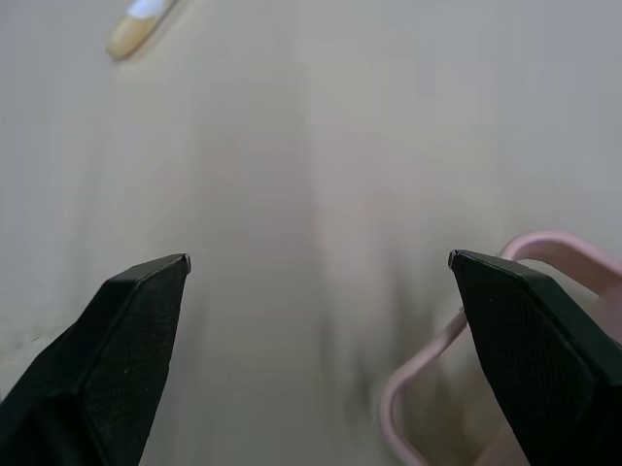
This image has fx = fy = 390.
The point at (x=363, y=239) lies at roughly 15.5 cm from the camera.
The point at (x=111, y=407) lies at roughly 6.2 cm from the camera.
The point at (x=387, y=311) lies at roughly 14.3 cm from the camera.
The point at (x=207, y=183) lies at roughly 17.8 cm from the camera.
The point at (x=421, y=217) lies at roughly 15.3 cm from the camera.
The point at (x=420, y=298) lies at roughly 14.2 cm from the camera.
